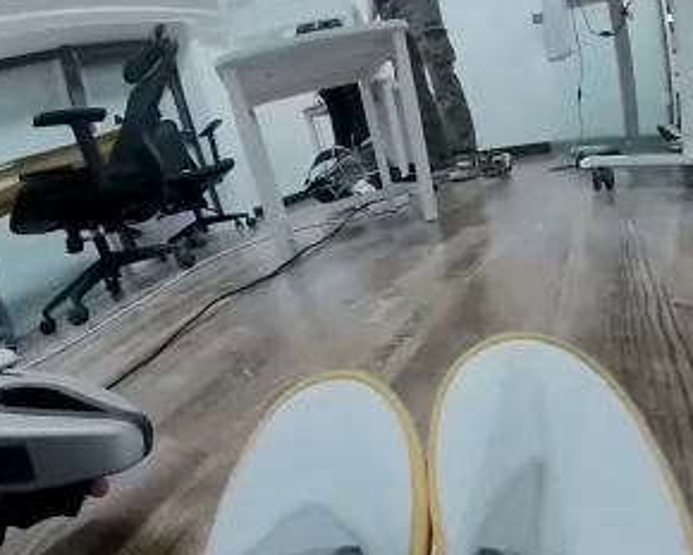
Query: Pixel 182,101 vs pixel 436,82, which is nearer the lens?
Result: Pixel 436,82
Query: Need depth of pixel 531,276 from the camera. Measure in centimeters. No need to be exact. Write numbers in words.
Result: Thirty-six centimetres
Query: Tell me the distance between pixel 182,101 and pixel 287,350. Measure in centimeters. No need to be exact. Write numbers in words.
Result: Three hundred thirty-one centimetres
Query: is pixel 639,226 closer than 90 centimetres to the camera
Result: Yes
Query: How far from the camera would you say pixel 287,350 is in centimeters? No need to be exact. Write numbers in words.
Result: Thirty-five centimetres
